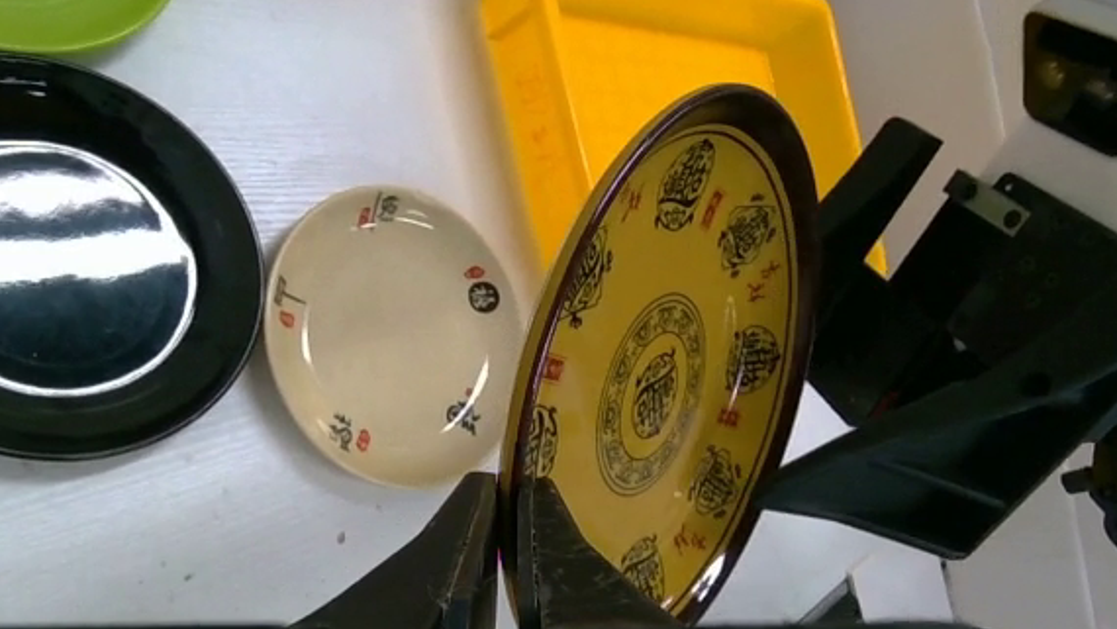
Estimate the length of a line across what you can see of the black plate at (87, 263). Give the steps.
Actual size ≈ 14.7 cm
Opposite edges: (85, 71), (85, 457)
Size in the image = 457 − 71 = 386 px
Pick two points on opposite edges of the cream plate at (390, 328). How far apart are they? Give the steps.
Actual size ≈ 14.8 cm
Opposite edges: (371, 479), (412, 190)
Size in the image = √((412 − 371)² + (479 − 190)²) = 292 px
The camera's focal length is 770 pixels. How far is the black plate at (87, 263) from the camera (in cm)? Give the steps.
Distance = focal length × actual size ÷ size in the image = 770 × 14.7 ÷ 386 = 29.3 cm
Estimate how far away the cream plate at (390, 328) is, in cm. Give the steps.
Distance = focal length × actual size ÷ size in the image = 770 × 14.8 ÷ 292 = 39.0 cm
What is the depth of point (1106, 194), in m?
0.231
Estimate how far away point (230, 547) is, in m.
0.323
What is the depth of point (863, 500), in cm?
23.0
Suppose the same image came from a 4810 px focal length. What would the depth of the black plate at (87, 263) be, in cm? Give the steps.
Distance = focal length × actual size ÷ size in the image = 4810 × 14.7 ÷ 386 = 183.2 cm
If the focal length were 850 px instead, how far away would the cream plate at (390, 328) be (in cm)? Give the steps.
Distance = focal length × actual size ÷ size in the image = 850 × 14.8 ÷ 292 = 43.1 cm
